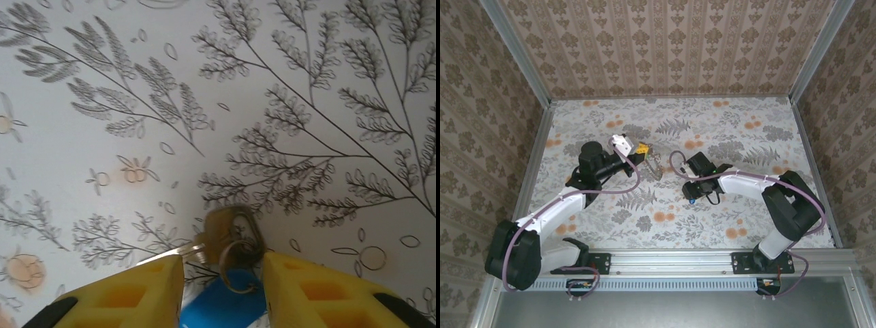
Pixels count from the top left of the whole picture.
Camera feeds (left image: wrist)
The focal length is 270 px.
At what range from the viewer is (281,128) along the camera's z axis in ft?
0.320

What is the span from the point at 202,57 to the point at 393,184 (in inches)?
3.27

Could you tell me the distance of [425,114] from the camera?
0.295 feet

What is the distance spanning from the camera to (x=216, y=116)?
101 mm

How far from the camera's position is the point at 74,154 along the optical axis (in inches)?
4.35

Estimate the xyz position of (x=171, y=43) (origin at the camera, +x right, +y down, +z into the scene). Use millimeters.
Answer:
(-18, -46, 101)

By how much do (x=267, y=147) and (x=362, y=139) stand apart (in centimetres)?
3.3

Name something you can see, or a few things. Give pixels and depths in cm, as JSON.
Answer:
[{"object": "key", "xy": [228, 232], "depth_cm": 10.3}]

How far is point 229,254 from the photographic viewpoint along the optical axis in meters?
0.103

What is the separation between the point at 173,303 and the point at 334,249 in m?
0.060

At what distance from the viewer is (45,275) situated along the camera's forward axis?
117 millimetres

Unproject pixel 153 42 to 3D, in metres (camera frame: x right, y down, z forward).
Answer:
(-0.026, -0.047, 0.102)

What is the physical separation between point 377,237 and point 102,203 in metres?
0.107

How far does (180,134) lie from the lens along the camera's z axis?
0.103 m

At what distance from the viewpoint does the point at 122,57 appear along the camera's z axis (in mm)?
104
